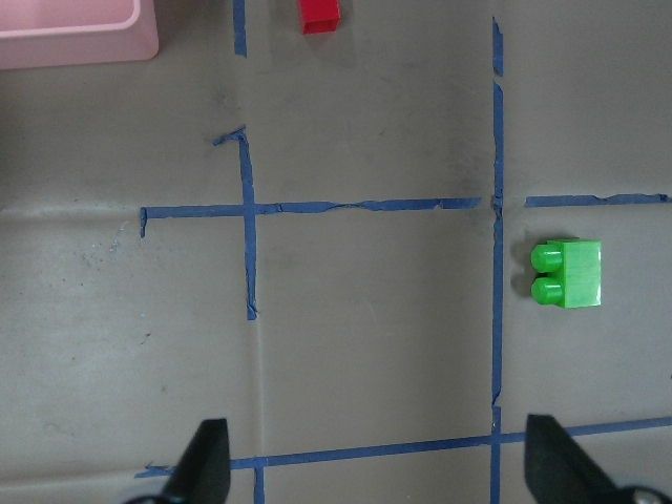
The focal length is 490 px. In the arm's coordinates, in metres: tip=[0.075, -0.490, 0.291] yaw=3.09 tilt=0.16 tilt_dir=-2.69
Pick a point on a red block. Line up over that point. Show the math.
Red block: at (320, 16)
Where the gripper would land: (308, 303)
Gap right in the image ≈ 0.012 m
Gap up in the image ≈ 0.244 m
Image right, in the arm's axes = (cos(yaw), sin(yaw)) = (cos(3.09), sin(3.09)) = (-0.999, 0.052)
Image up, in the arm's axes = (-sin(yaw), cos(yaw)) = (-0.052, -0.999)
Move = gap right × image right + gap up × image up = 0.012 × (-0.999, 0.052) + 0.244 × (-0.052, -0.999) = (-0.025, -0.243) m
Goal = tip + move = (0.075, -0.490) + (-0.025, -0.243) = (0.050, -0.733) m
Distance to move = √((-0.025)² + (-0.243)²) = 0.244 m
Lined up before the move (within 0.02 m)? 0.244 ≥ 0.02, so no
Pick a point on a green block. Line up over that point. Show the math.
Green block: at (567, 273)
Where the gripper would land: (308, 303)
Gap right in the image ≈ 0.239 m
Gap up in the image ≈ 0.022 m
Image right, in the arm's axes = (cos(yaw), sin(yaw)) = (cos(3.09), sin(3.09)) = (-0.999, 0.052)
Image up, in the arm's axes = (-sin(yaw), cos(yaw)) = (-0.052, -0.999)
Move = gap right × image right + gap up × image up = 0.239 × (-0.999, 0.052) + 0.022 × (-0.052, -0.999) = (-0.240, -0.010) m
Goal = tip + move = (0.075, -0.490) + (-0.240, -0.010) = (-0.165, -0.500) m
Distance to move = √((-0.240)² + (-0.010)²) = 0.240 m
Lined up before the move (within 0.02 m)? 0.240 ≥ 0.02, so no
